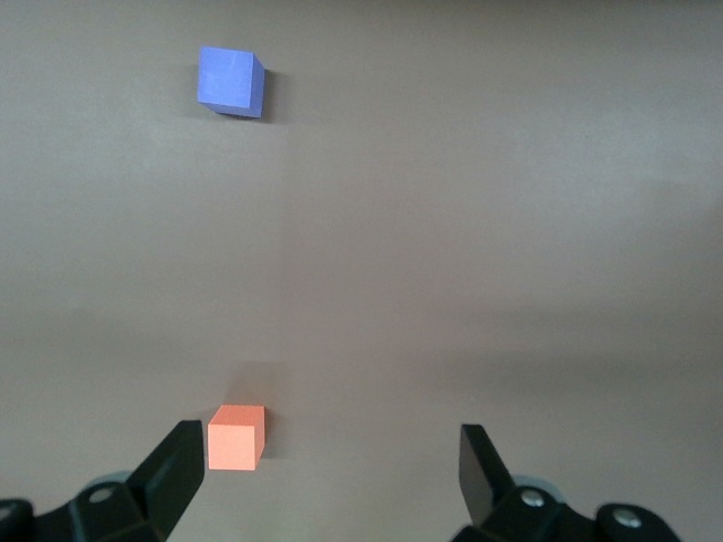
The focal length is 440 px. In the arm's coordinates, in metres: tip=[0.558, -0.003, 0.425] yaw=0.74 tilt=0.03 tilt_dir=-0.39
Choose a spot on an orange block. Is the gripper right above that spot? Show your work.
Orange block: pixel (237, 434)
Going straight down, the gripper lands at: (349, 273)
Gap right in the picture: about -0.147 m
Gap up in the picture: about -0.199 m
Picture right, in the arm's axes = (cos(yaw), sin(yaw)) = (cos(0.74), sin(0.74)) = (0.738, 0.674)
Picture up, in the arm's axes = (-sin(yaw), cos(yaw)) = (-0.674, 0.738)
Move = gap right * picture right + gap up * picture up = -0.147 * (0.738, 0.674) + (-0.199) * (-0.674, 0.738) = (0.026, -0.246) m
Target = tip + move = (0.558, -0.003) + (0.026, -0.246) = (0.584, -0.249) m
Length of the move = sqrt(0.026^2 + (-0.246)^2) = 0.247 m
Lined up (within 0.02 m)? 0.247 >= 0.02, so no
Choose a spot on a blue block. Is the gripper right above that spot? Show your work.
Blue block: pixel (229, 73)
Going straight down, the gripper lands at: (349, 273)
Gap right in the picture: about -0.127 m
Gap up in the picture: about 0.236 m
Picture right, in the arm's axes = (cos(yaw), sin(yaw)) = (cos(0.74), sin(0.74)) = (0.738, 0.674)
Picture up, in the arm's axes = (-sin(yaw), cos(yaw)) = (-0.674, 0.738)
Move = gap right * picture right + gap up * picture up = -0.127 * (0.738, 0.674) + 0.236 * (-0.674, 0.738) = (-0.253, 0.089) m
Target = tip + move = (0.558, -0.003) + (-0.253, 0.089) = (0.305, 0.086) m
Length of the move = sqrt((-0.253)^2 + 0.089^2) = 0.268 m
Lined up (within 0.02 m)? 0.268 >= 0.02, so no
